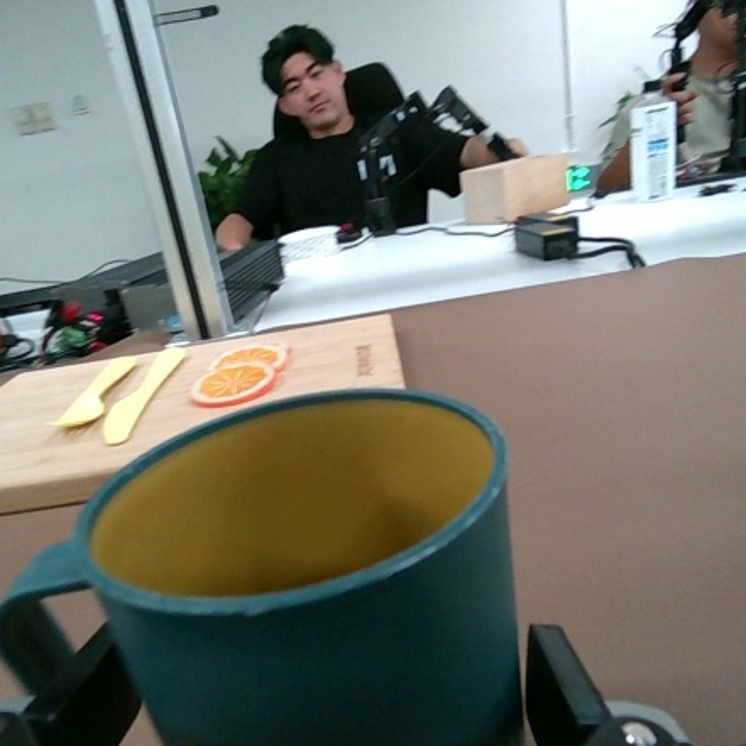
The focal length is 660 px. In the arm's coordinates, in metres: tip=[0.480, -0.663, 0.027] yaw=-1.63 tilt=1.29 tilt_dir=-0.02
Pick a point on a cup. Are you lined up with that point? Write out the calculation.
Cup: at (295, 565)
Where the gripper would land, going straight down: (333, 661)
Error right in the image: about -0.004 m
Error up in the image: about 0.002 m
Image right, in the arm's axes = (cos(yaw), sin(yaw)) = (cos(-1.63), sin(-1.63)) = (-0.059, -0.998)
Image up, in the arm's axes = (-sin(yaw), cos(yaw)) = (0.998, -0.059)
Move = error right * image right + error up * image up = -0.004 * (-0.059, -0.998) + 0.002 * (0.998, -0.059) = (0.002, 0.004) m
Goal = tip + move = (0.480, -0.663) + (0.002, 0.004) = (0.482, -0.659) m
Distance to move = sqrt(0.002^2 + 0.004^2) = 0.004 m
Lined up (within 0.02 m)? 0.004 < 0.02, so yes
